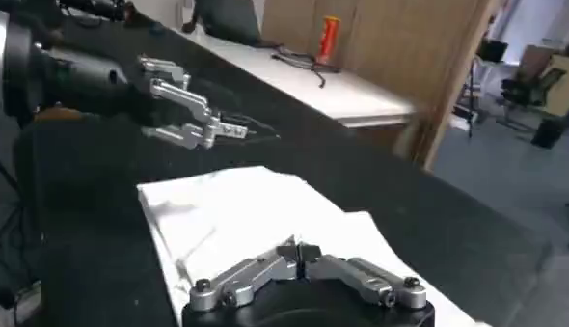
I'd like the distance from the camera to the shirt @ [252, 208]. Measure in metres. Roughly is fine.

0.39 metres

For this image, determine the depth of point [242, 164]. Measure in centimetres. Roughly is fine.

49 centimetres

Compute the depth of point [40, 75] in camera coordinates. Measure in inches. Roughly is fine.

8 inches

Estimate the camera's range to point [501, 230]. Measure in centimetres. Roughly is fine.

47 centimetres

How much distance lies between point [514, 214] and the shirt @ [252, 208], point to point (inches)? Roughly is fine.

105 inches

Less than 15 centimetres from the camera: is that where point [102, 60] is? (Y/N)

N

